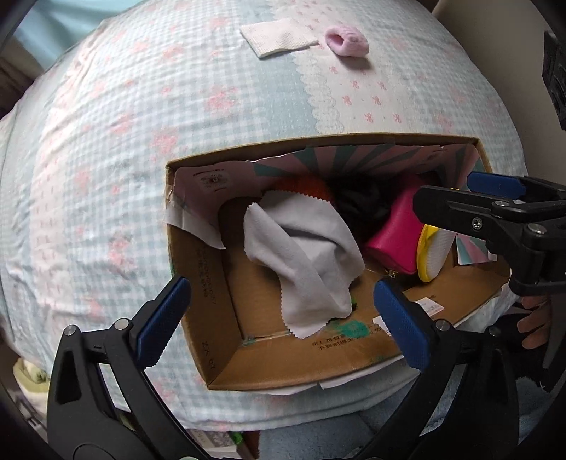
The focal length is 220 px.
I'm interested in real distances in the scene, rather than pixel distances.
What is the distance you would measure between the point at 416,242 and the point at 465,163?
121 mm

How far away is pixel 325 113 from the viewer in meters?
0.262

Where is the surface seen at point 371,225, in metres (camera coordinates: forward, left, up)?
(0.220, -0.094, -0.010)

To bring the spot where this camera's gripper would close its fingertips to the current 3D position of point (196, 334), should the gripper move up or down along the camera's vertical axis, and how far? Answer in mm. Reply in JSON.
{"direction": "down", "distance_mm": 48}

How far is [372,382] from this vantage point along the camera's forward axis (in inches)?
7.82

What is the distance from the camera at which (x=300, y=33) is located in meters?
0.276

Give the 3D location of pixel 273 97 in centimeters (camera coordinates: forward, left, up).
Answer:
(26.2, 1.2, 16.0)

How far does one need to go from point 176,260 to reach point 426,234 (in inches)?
8.01

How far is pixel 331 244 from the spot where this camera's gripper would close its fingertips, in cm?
6.0

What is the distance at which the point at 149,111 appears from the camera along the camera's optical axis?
250 mm

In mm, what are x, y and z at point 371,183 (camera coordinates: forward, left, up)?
(203, -87, 33)

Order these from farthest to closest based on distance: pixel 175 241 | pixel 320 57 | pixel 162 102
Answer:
pixel 320 57, pixel 162 102, pixel 175 241

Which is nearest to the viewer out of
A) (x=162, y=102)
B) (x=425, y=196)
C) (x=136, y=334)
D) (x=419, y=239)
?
(x=136, y=334)

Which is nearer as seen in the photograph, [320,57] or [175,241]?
[175,241]

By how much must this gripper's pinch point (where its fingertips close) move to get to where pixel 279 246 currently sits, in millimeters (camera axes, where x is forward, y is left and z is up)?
(39, 2, 11)

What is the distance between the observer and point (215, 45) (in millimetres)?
270

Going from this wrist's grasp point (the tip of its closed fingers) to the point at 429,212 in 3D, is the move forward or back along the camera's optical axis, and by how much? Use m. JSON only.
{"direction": "back", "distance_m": 0.044}

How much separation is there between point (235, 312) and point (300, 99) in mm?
274

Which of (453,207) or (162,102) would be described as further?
(162,102)

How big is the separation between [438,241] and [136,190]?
0.352m

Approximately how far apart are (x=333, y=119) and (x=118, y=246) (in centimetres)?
32.7

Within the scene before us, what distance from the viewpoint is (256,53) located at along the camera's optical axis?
0.269m

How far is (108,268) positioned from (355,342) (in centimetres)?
30.3

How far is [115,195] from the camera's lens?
23.2 cm

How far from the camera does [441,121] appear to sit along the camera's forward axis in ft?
0.876

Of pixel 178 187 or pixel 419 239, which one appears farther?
pixel 419 239

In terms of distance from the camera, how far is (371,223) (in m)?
0.219
